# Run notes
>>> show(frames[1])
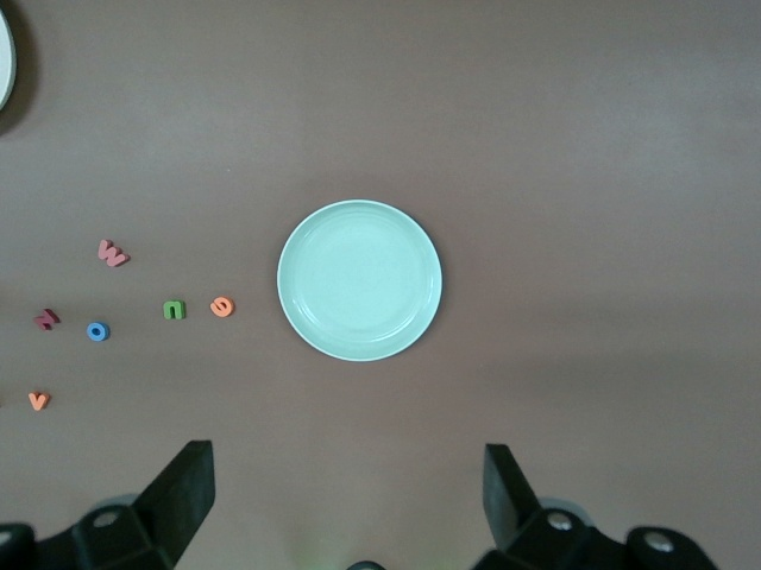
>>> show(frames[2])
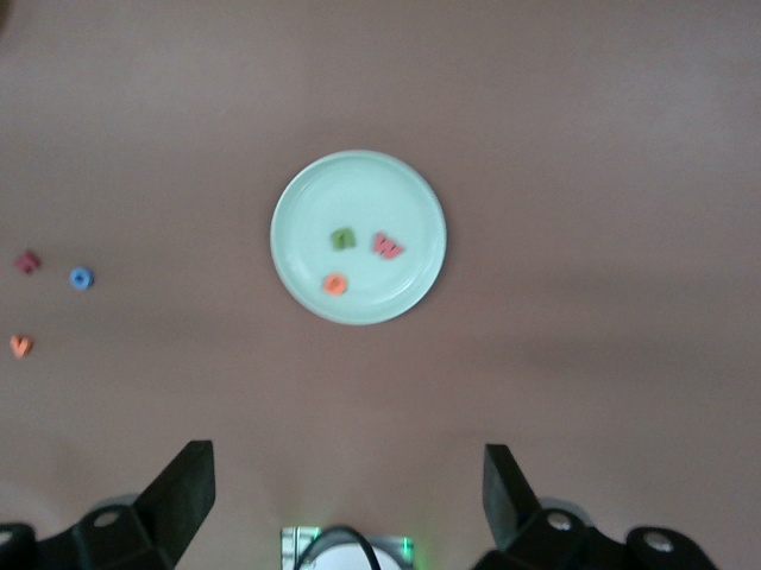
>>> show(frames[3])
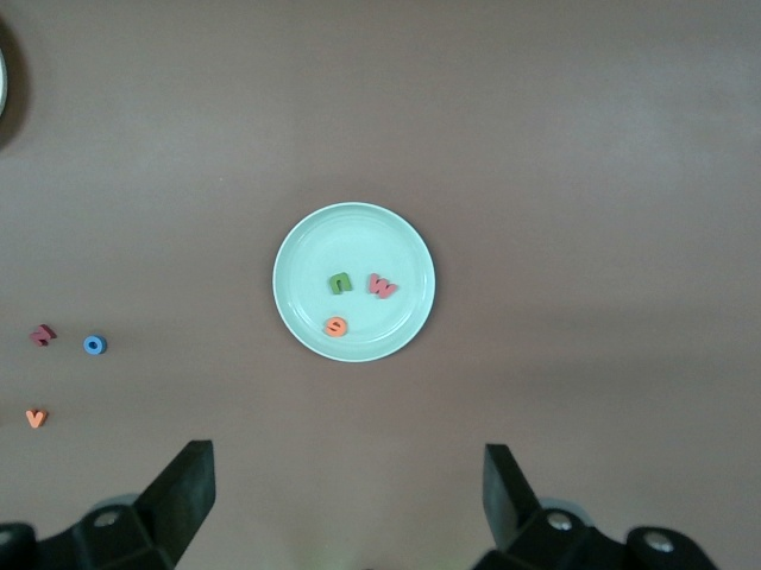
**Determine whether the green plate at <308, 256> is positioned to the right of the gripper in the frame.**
No.

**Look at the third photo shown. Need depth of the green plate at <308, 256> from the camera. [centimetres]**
57.8 cm.

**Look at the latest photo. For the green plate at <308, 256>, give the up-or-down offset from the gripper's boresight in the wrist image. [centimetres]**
5.0 cm up.

